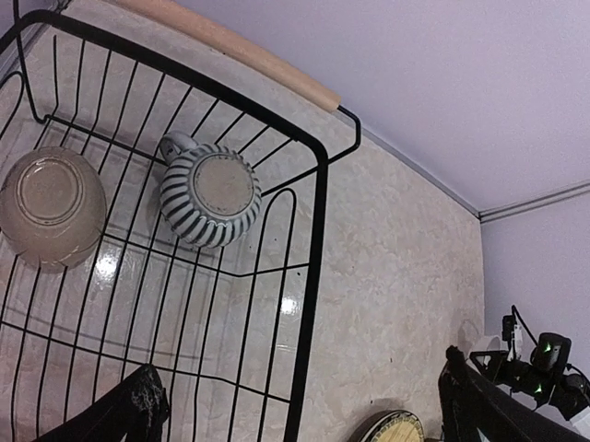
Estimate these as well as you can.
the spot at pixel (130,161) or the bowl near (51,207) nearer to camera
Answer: bowl near (51,207)
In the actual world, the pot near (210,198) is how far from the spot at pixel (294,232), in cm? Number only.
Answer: 19.5
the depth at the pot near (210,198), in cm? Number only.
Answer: 27.8
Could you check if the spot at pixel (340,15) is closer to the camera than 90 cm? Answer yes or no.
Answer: Yes.
